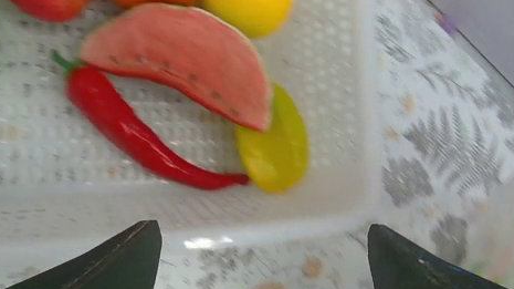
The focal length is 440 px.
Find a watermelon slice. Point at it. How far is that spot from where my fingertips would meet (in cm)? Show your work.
Where the fingertips would meet: pixel (262, 233), depth ≈ 14.9 cm
Watermelon slice: pixel (176, 47), depth ≈ 31.9 cm
Forward = object depth − fingertip depth = 31.9 − 14.9 = 17.0 cm
Right of the fingertips ≈ -6.5 cm
Down from the fingertips ≈ -11.7 cm
Distance = √(forward² + right² + down²) = √(17.0² + (-6.5)² + (-11.7)²) = 21.6 cm
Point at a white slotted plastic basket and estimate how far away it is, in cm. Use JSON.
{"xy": [21, 174], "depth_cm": 31.5}
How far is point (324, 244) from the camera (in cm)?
41.9
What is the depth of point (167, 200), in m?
0.360
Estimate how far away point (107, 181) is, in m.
0.340
